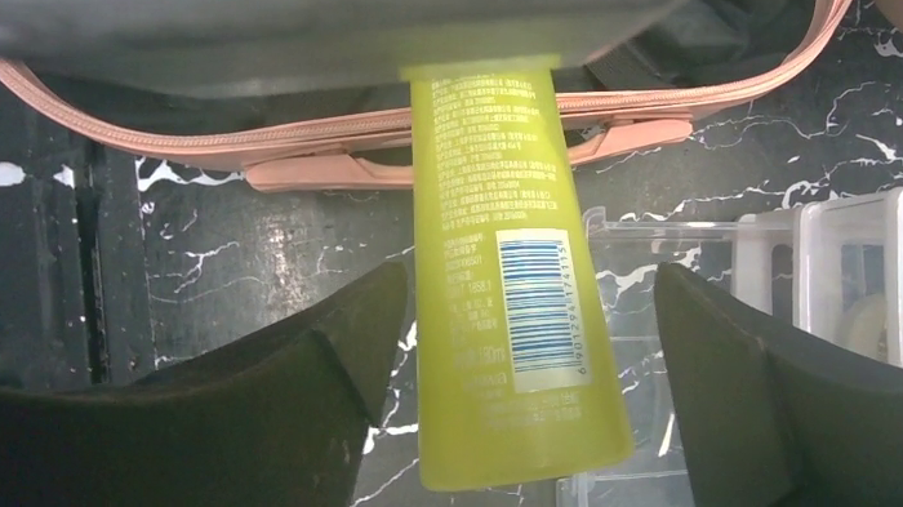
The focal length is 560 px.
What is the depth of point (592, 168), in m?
0.362
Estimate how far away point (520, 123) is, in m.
0.139
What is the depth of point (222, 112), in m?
0.294
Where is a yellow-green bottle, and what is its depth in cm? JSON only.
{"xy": [521, 409], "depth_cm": 10.6}
